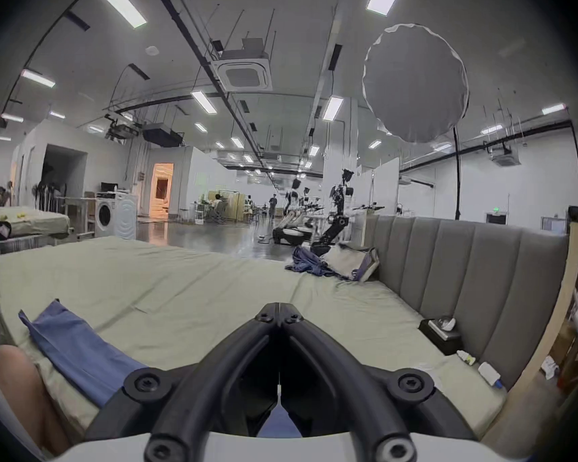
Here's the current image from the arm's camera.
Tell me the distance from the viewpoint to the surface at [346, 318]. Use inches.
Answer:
21.8 in
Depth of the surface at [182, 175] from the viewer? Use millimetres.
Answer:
6351 mm
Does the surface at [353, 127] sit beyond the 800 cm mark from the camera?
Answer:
Nope
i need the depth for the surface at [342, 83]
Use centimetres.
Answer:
490.1 cm
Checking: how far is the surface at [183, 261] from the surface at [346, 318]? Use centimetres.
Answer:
82.1 cm
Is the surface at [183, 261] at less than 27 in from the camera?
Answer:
Nope
